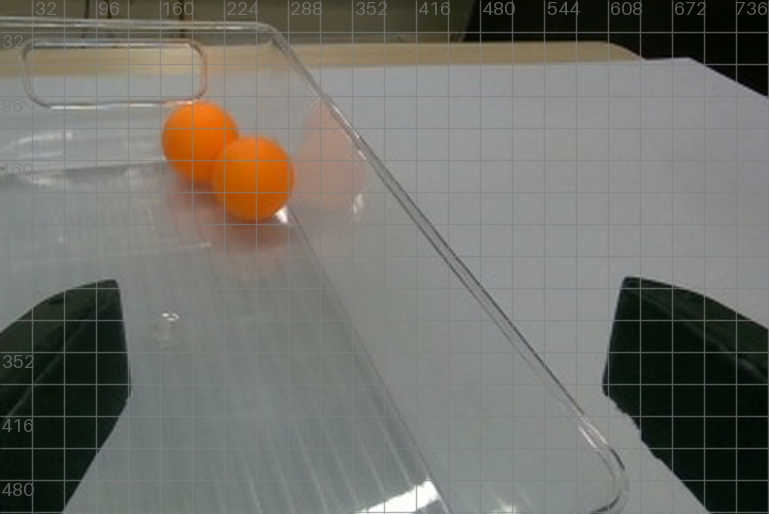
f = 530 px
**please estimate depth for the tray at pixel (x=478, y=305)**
14.3 centimetres

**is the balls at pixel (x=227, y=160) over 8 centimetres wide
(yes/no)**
No

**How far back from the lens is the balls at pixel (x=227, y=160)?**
24.7 centimetres

